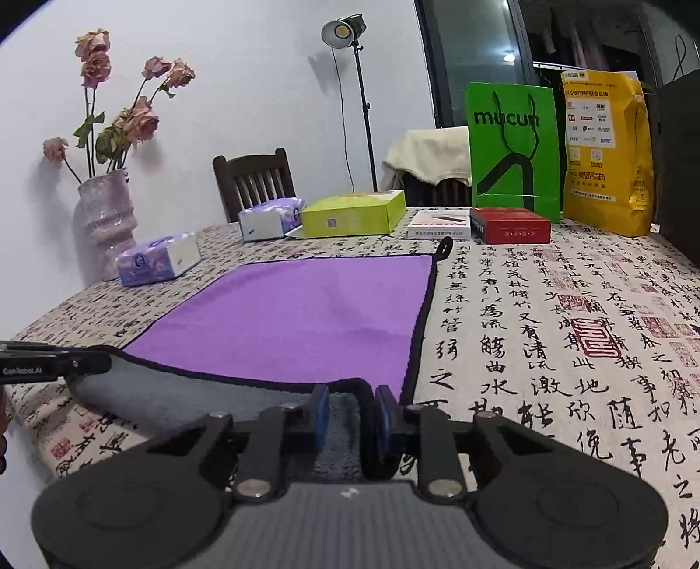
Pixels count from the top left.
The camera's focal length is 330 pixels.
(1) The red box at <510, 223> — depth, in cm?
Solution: It's 41.6cm away.
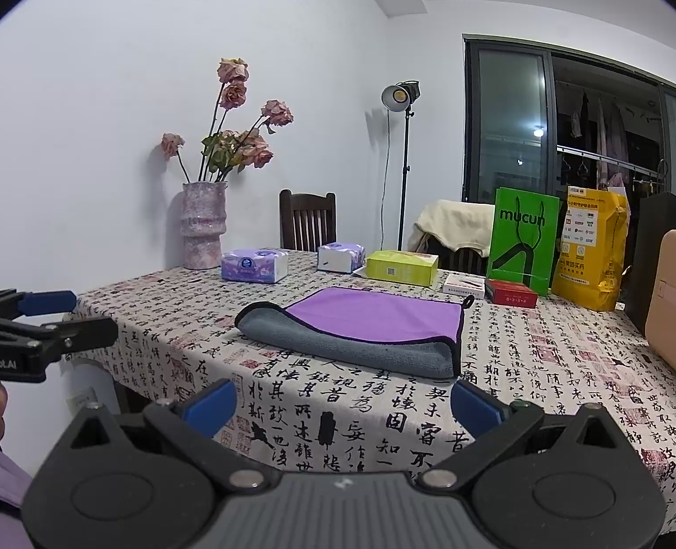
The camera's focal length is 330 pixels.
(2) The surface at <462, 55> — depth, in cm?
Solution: It's 191.7cm away.
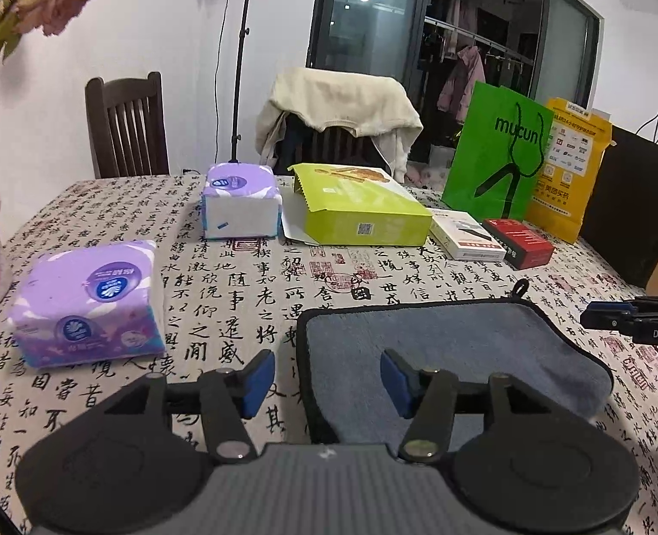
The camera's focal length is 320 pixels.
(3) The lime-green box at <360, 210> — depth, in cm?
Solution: It's 40.3cm away.
